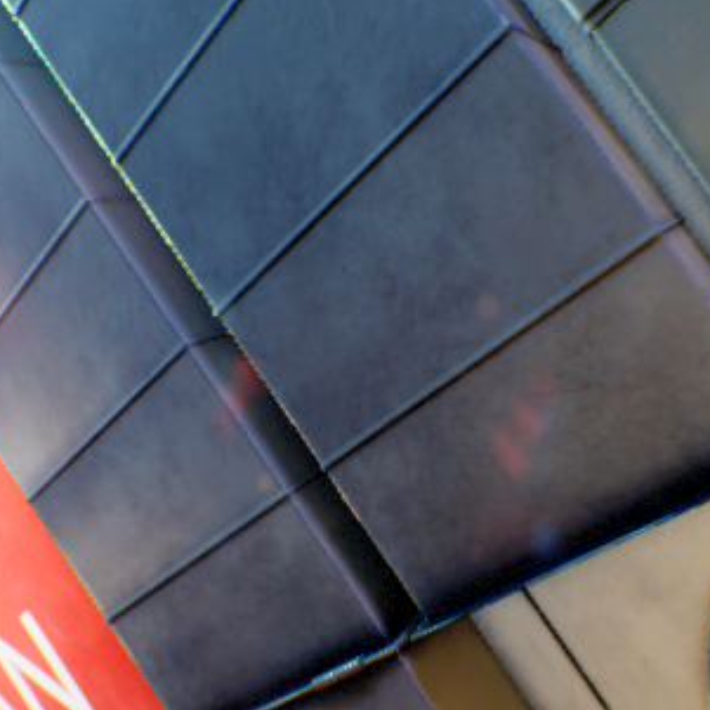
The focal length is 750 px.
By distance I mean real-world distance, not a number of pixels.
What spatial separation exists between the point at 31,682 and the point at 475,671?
2184mm

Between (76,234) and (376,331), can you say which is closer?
(376,331)

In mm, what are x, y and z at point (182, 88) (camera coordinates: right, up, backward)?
(-431, 660, -1948)

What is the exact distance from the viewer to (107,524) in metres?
2.46

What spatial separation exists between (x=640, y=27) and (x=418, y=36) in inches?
19.9

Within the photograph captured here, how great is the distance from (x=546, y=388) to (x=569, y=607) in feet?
3.07

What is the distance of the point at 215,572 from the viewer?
7.44 ft

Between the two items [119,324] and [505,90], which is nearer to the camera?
[505,90]

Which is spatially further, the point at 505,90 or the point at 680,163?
the point at 680,163

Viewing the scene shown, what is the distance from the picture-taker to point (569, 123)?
1.52 m

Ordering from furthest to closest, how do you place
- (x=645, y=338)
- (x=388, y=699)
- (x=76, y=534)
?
(x=76, y=534), (x=388, y=699), (x=645, y=338)

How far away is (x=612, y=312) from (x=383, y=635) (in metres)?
1.07

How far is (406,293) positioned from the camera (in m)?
1.77

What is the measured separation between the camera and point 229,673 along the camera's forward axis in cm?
234

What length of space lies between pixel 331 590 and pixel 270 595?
8.7 inches

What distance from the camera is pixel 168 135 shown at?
6.56 feet

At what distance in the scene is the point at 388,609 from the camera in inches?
81.8

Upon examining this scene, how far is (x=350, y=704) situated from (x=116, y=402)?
3.74ft

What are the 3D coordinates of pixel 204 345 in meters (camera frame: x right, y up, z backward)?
(-0.43, 0.02, -2.17)

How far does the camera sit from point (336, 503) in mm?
2181

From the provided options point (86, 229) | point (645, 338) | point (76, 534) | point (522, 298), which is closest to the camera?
point (645, 338)

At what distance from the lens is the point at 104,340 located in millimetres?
2275

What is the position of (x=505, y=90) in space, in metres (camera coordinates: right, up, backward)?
(0.31, 0.53, -1.57)
